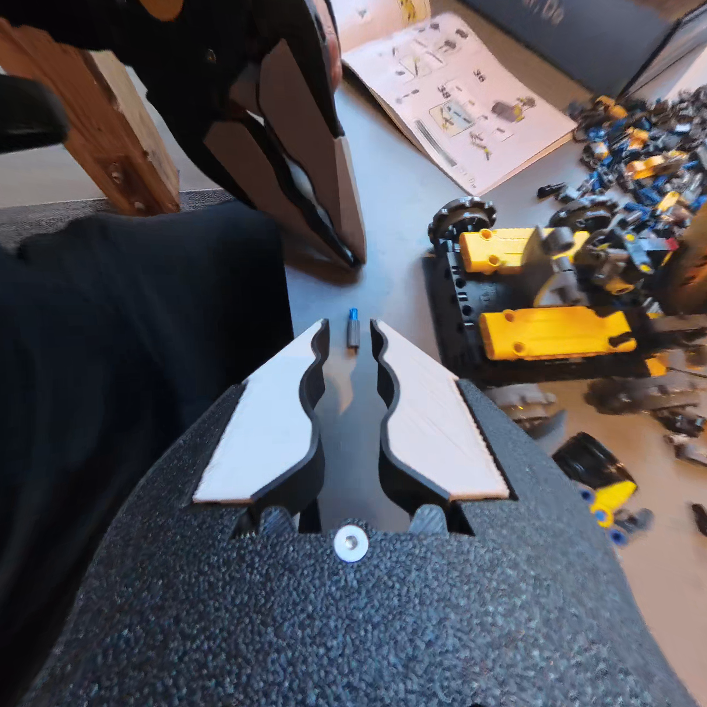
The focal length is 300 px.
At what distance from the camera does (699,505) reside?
6.06 inches

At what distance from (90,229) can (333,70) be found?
211mm

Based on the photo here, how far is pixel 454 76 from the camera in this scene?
0.25 meters

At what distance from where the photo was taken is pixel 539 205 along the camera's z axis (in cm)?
22.2

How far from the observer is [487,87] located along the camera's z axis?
0.837ft

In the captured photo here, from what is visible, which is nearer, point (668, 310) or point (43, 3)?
point (43, 3)

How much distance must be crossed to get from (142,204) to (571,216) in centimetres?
118.8

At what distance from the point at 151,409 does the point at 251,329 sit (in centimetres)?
9.9

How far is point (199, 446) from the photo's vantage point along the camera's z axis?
0.07 m

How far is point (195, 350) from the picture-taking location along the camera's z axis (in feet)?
0.80

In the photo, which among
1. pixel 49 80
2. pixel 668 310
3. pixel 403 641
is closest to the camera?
pixel 403 641

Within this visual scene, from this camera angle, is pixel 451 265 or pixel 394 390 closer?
pixel 394 390

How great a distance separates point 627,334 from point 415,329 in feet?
0.32

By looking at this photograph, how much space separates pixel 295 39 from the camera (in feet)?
0.40

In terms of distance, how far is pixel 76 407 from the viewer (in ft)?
0.49

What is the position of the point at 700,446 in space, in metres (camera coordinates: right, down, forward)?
(0.191, 0.051, 0.163)

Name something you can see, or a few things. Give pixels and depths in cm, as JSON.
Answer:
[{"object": "wooden post", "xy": [95, 134], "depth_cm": 75.5}, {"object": "open booklet", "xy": [459, 99], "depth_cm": 24.6}, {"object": "grey table", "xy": [386, 214], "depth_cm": 20.8}]

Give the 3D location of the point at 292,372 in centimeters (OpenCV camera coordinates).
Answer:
(-2.0, 0.6, 9.9)
